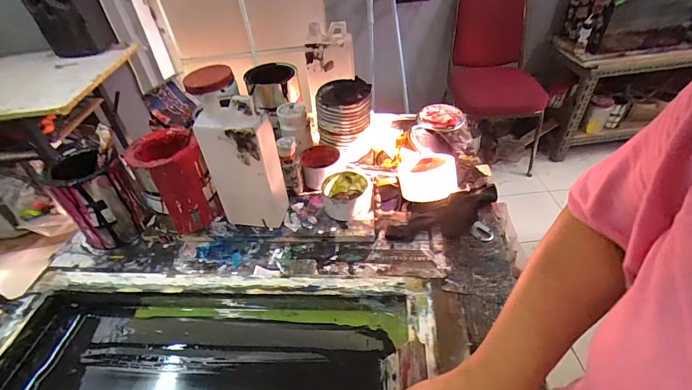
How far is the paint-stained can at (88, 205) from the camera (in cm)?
60.5
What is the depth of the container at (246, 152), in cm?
56.4
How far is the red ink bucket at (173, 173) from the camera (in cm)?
60.6
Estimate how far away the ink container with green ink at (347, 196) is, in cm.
62.5
